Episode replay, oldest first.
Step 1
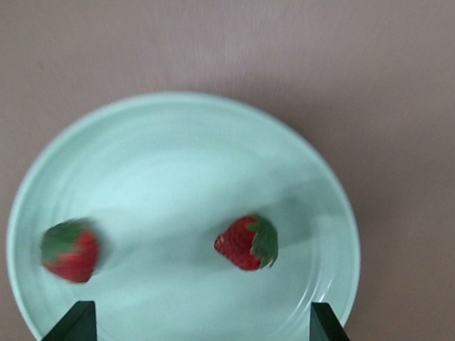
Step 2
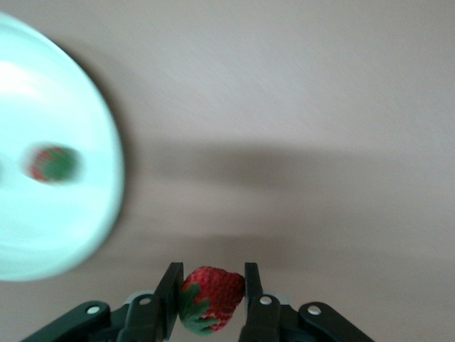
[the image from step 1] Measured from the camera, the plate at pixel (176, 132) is 20.4cm away.
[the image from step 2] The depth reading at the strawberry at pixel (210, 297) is 13.0cm.
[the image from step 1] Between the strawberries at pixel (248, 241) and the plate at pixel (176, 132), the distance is 7.2cm.
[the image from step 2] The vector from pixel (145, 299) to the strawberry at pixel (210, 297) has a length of 3.0cm.
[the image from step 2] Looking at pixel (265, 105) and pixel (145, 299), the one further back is pixel (265, 105).
